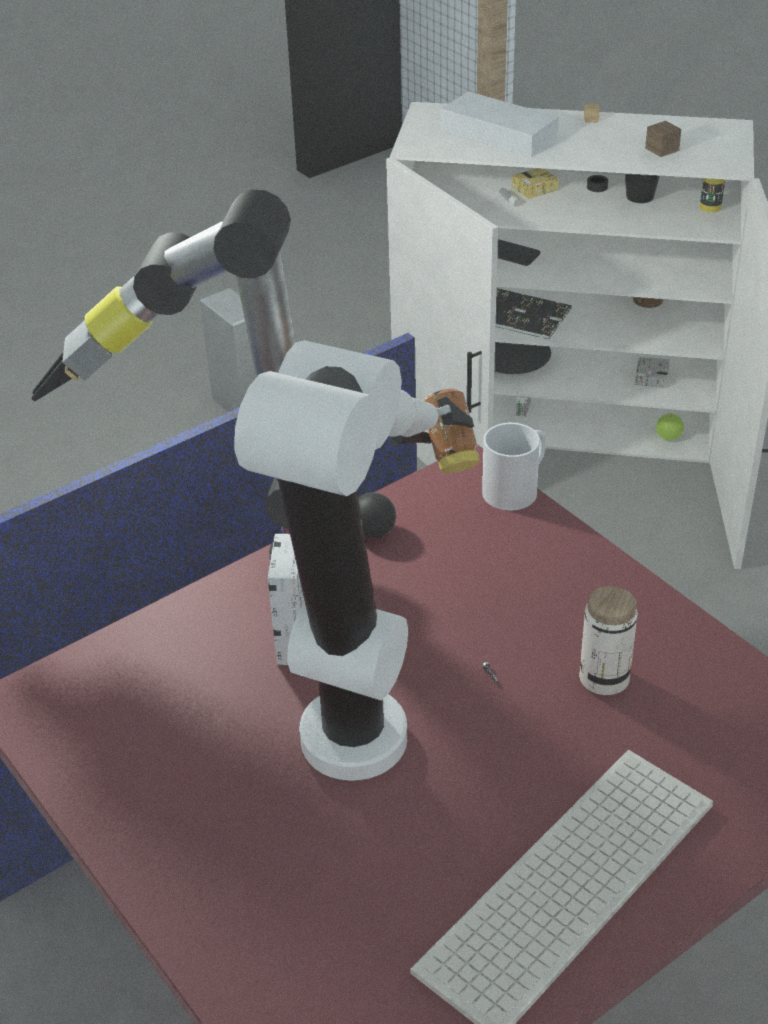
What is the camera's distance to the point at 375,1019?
163.6 centimetres

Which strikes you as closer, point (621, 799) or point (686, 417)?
point (621, 799)

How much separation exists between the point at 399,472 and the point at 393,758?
844mm

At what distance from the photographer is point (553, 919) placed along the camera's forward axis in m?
1.713

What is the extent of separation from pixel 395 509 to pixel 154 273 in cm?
54.0

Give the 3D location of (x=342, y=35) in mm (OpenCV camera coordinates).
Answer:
(-127, -1456, 4430)

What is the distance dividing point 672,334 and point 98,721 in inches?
73.30

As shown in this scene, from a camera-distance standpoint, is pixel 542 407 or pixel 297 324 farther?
pixel 297 324

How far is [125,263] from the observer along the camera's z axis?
4.263 meters

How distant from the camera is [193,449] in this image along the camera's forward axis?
2.302 metres

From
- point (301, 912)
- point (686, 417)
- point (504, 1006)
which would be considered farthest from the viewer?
point (686, 417)

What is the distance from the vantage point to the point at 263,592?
217.9cm

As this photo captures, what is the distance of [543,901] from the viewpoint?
1729 mm

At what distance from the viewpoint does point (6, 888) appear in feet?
8.413

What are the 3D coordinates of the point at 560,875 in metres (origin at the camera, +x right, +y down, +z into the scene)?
(0.214, 0.440, 1.757)

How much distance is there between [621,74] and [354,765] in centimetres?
391.4

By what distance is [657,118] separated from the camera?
321.3 centimetres
